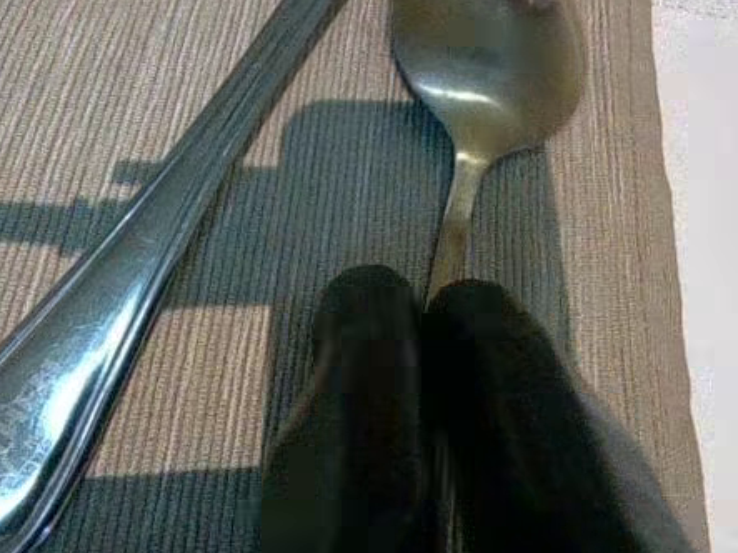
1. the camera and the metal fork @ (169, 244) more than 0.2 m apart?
nope
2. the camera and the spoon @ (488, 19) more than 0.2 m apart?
nope
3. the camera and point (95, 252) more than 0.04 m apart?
yep
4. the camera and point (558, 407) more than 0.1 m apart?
nope
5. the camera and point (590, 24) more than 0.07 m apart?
yep
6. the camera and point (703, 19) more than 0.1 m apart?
yep
